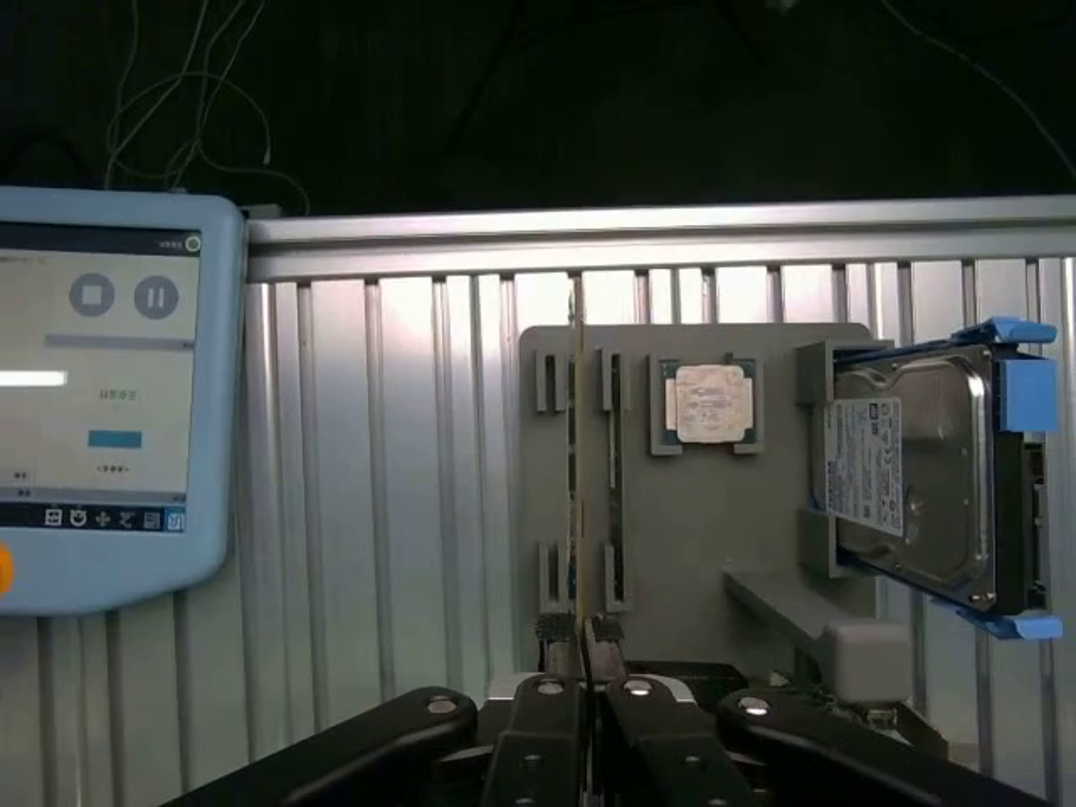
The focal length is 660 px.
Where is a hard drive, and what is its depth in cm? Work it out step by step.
Location: (928, 479)
Endpoints: (929, 347), (935, 594)
Apparent size = √((935 − 929)² + (594 − 347)²) = 247 px
Physical size ≈ 10.3 cm
Depth = focal length × physical size ÷ apparent size = 660 × 10.3 ÷ 247 = 27.5 cm
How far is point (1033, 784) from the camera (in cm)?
39.5
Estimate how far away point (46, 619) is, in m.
0.385
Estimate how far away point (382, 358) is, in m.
0.390
